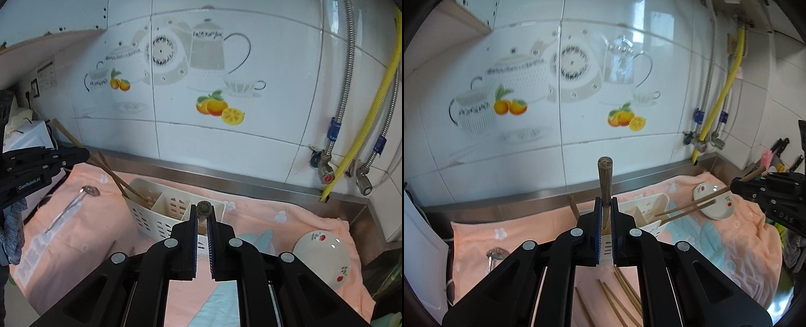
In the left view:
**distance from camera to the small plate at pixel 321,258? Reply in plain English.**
It's 29.9 cm away.

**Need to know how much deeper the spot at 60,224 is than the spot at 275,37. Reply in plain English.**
It's 13.3 cm farther away.

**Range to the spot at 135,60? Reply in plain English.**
Depth: 29.9 cm.

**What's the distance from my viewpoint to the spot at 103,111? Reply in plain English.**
Its depth is about 39.8 cm.

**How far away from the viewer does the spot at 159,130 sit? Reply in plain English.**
Looks like 39.2 cm.

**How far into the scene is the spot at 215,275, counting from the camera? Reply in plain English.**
Around 6.4 cm.

